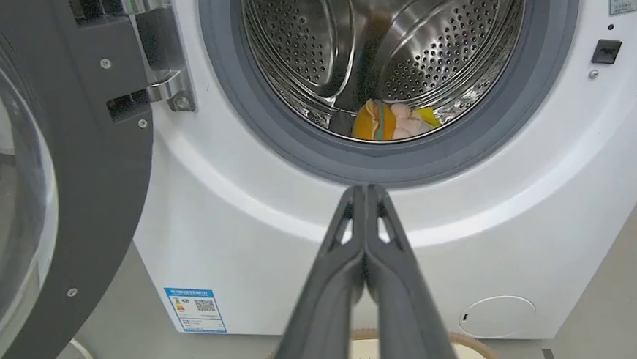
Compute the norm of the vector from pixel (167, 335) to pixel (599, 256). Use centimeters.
67.0
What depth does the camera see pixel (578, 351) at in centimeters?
53.4
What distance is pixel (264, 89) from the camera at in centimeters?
40.9
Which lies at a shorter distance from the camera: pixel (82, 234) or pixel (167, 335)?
pixel (82, 234)
